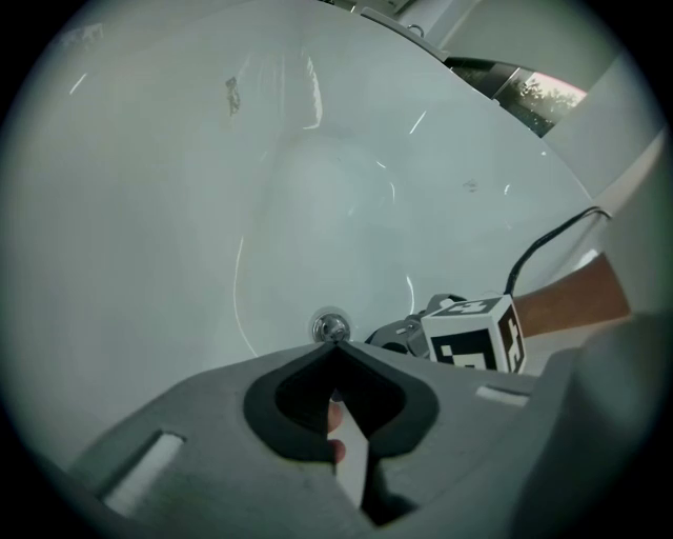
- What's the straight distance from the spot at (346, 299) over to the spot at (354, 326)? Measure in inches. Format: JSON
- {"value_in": 2}
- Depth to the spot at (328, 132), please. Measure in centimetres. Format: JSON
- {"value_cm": 47}
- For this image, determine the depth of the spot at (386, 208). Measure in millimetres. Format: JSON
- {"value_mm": 426}
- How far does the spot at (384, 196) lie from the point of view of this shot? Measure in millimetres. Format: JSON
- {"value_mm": 444}
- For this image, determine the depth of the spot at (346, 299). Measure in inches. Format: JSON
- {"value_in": 12}
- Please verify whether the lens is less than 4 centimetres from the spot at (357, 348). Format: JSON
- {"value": false}
